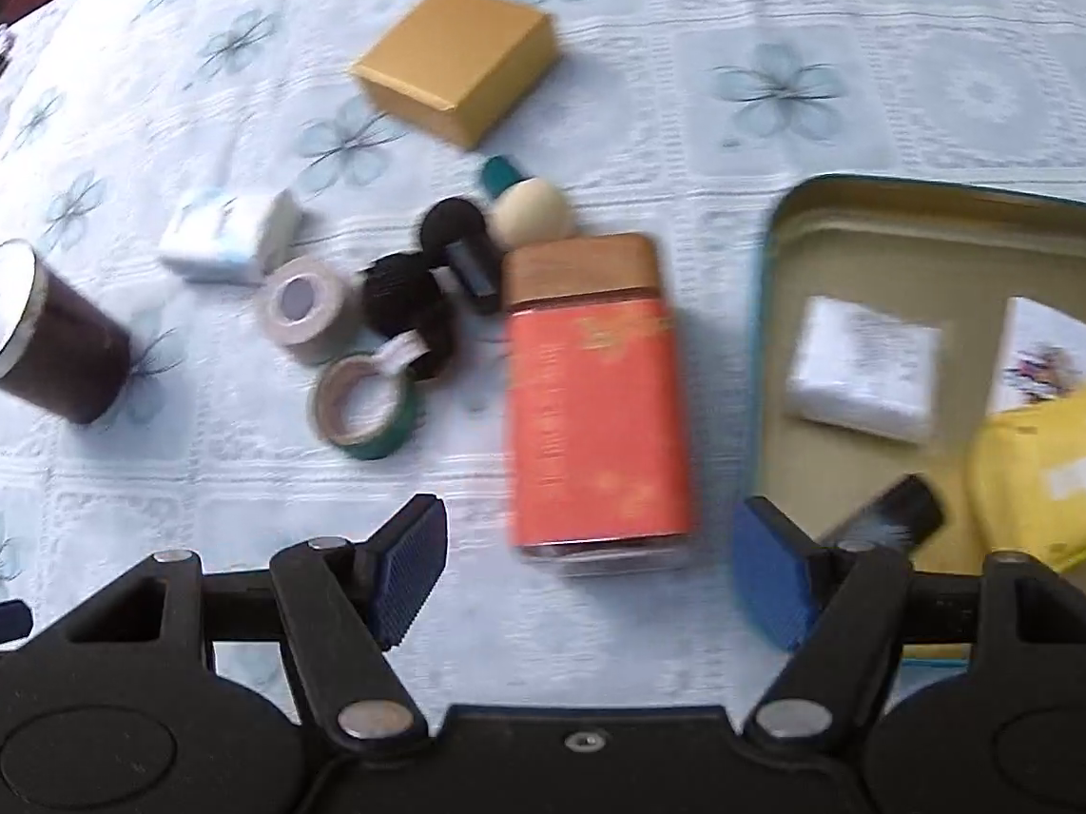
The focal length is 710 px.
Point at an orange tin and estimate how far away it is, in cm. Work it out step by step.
Location: (596, 391)
Edges: (505, 398), (684, 393)
Size in the image = sqrt((684 - 505)**2 + (398 - 393)**2) = 179 px
Actual size ~ 6.3 cm
Distance from the camera = focal length * actual size / size in the image = 710 * 6.3 / 179 = 25.0 cm
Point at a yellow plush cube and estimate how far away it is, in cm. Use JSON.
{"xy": [1075, 468], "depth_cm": 20.3}
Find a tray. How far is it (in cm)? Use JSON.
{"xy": [800, 221], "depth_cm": 32.3}
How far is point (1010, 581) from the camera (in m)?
0.075
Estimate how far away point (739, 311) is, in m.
0.320
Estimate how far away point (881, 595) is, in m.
0.079
